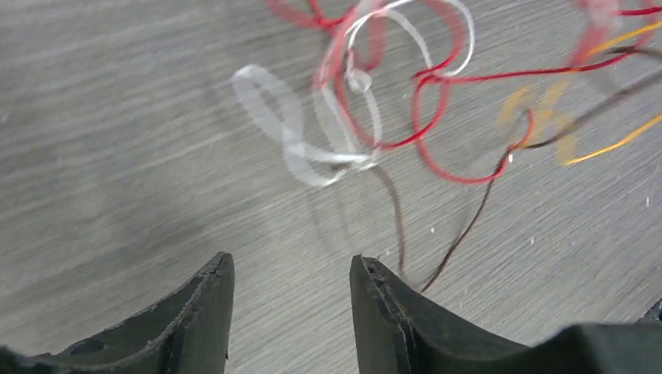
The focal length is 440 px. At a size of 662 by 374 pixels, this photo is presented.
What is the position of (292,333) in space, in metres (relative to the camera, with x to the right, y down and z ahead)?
(-0.019, 0.073, 0.214)

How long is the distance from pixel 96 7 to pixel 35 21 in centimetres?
2.2

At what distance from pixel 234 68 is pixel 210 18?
0.074 feet

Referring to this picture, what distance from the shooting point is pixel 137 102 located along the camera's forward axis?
0.17 m

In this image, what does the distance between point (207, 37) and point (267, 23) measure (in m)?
0.03

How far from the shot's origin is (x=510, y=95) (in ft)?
0.97

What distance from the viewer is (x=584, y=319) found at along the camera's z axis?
0.35 meters

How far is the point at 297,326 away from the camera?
8.46 inches

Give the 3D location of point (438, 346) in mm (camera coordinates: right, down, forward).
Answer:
(17, 25, 69)

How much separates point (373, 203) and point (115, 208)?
128mm

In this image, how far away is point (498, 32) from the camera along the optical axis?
28.6cm

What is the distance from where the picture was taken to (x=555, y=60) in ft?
1.04

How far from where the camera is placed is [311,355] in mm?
220

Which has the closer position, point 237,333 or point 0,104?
point 0,104

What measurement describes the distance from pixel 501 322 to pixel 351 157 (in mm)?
163

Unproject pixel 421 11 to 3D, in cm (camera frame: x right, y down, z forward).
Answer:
(5.0, -9.7, 25.2)

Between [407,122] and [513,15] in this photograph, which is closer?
[407,122]

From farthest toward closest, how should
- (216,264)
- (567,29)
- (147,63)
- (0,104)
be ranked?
1. (567,29)
2. (147,63)
3. (0,104)
4. (216,264)

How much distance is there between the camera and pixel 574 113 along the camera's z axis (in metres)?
0.33

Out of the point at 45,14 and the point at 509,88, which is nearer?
the point at 45,14

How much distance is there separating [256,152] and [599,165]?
28.4 centimetres

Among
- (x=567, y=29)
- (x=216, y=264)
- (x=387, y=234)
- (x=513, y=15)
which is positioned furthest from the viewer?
(x=567, y=29)

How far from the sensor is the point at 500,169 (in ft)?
0.96
